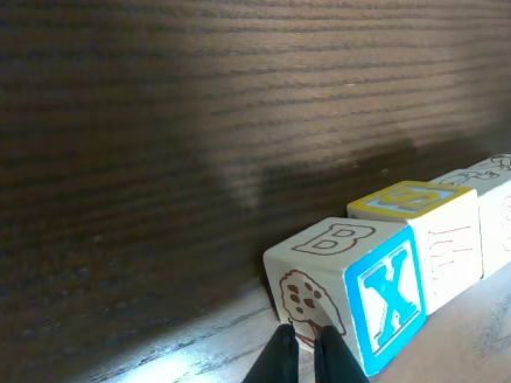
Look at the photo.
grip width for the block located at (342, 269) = 4 centimetres
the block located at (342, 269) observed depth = 9 centimetres
